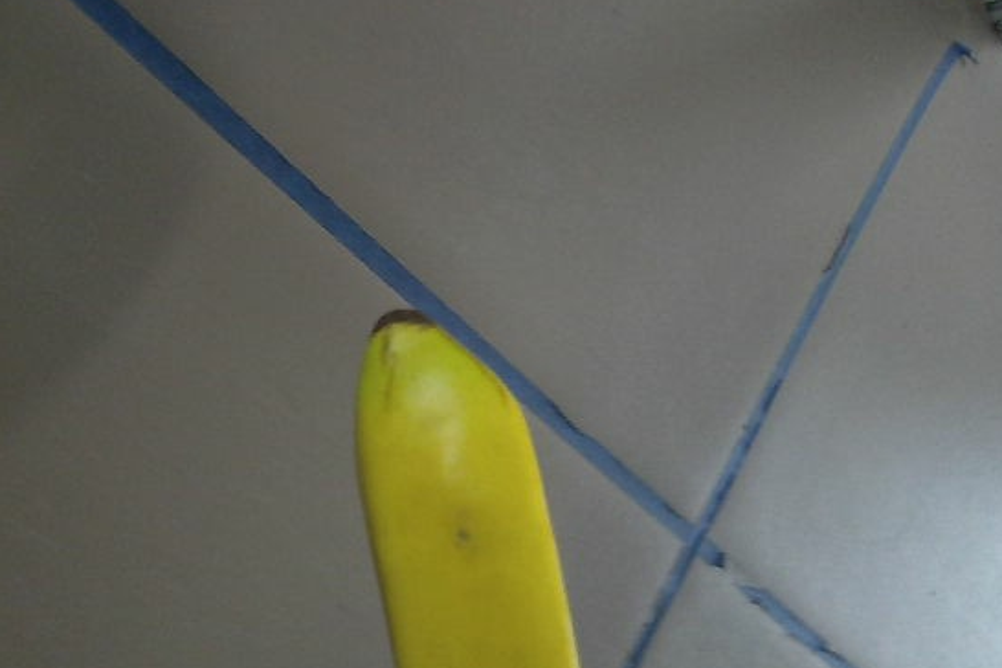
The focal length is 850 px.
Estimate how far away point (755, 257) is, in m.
0.426
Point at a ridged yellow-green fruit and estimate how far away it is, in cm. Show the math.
Location: (459, 522)
Opposite edges: (377, 560), (551, 529)
Size in pixels = sqrt((551 - 377)^2 + (560 - 529)^2) = 177 px
Actual size ≈ 3.2 cm
Depth = focal length * actual size / size in pixels = 850 * 3.2 / 177 = 15.4 cm
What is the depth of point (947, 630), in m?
0.532
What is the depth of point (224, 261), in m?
0.295
